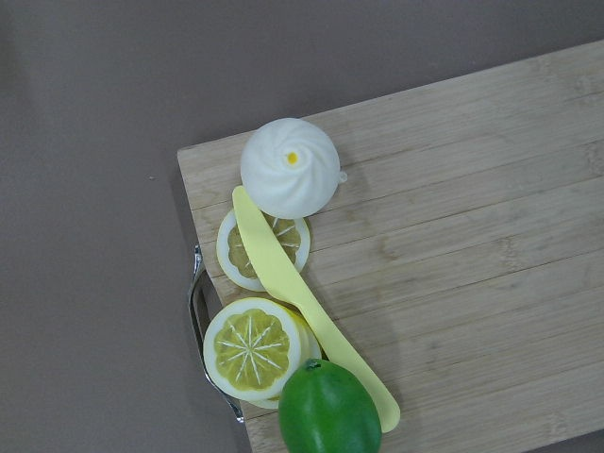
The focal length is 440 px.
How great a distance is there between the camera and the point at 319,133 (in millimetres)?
251

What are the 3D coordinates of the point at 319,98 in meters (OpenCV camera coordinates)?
(0.011, -0.088, 0.296)

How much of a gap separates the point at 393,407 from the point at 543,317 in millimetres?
109

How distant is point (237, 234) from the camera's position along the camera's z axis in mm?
269

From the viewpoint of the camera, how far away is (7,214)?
290 millimetres

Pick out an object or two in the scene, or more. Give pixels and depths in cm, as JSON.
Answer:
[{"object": "yellow knife", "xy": [303, 303], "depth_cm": 26.2}]

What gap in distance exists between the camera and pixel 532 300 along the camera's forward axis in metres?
0.272

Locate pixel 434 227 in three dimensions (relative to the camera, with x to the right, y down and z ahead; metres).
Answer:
(0.083, -0.001, 0.275)

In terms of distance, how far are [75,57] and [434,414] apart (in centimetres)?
33.0

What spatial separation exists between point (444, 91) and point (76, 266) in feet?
0.867

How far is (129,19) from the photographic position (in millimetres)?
299

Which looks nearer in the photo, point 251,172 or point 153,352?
point 251,172

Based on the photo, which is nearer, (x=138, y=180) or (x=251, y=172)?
(x=251, y=172)

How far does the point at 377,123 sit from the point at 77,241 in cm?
21.0

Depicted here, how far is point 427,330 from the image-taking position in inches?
10.66

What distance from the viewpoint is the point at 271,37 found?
29.9 cm

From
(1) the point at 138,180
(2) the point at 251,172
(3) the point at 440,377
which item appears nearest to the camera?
(2) the point at 251,172

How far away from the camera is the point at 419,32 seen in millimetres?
299
